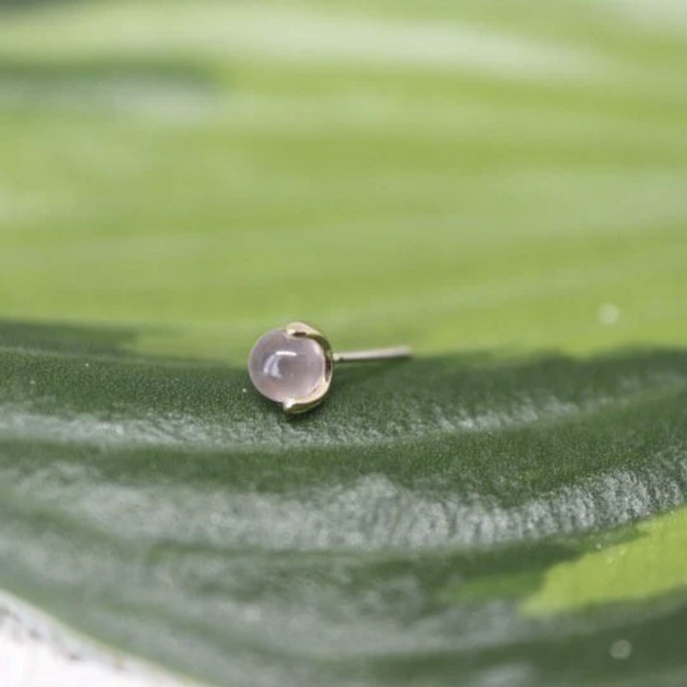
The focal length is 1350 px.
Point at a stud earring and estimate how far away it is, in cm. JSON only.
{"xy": [303, 365], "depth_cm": 9.2}
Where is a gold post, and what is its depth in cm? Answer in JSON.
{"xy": [374, 355], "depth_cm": 9.8}
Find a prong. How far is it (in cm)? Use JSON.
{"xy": [302, 405], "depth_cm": 8.9}
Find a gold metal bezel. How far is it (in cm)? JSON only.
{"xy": [328, 370], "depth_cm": 9.3}
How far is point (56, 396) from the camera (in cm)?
8.5
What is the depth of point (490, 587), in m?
0.081
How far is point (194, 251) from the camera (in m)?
0.106
